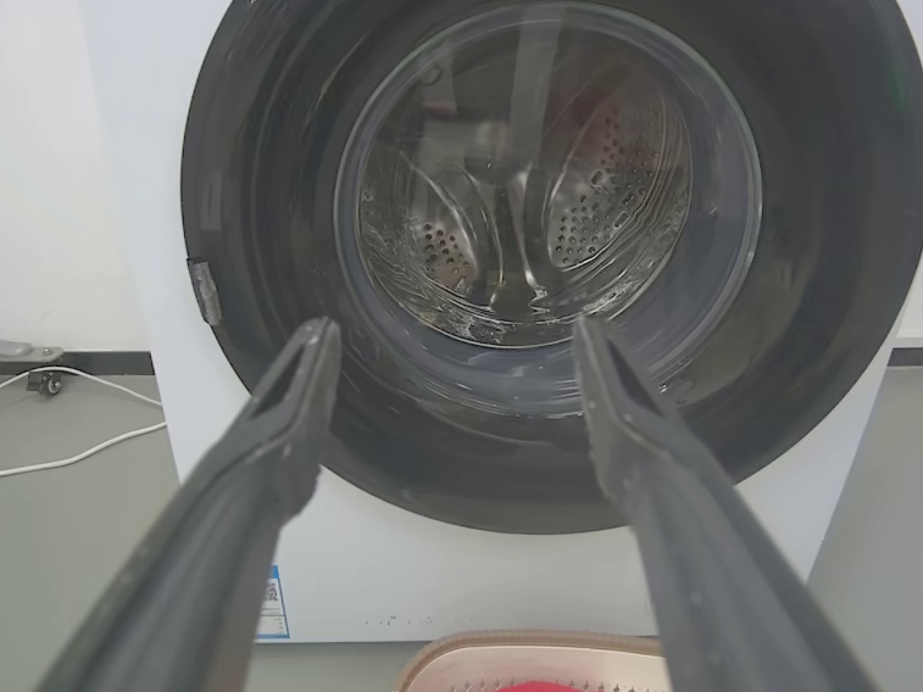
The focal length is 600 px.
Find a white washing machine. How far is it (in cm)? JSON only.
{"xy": [546, 106], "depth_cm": 43.8}
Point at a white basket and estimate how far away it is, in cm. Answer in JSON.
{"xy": [470, 664], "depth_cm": 50.0}
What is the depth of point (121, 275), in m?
1.065
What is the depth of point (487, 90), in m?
0.427
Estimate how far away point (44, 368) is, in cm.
111.7
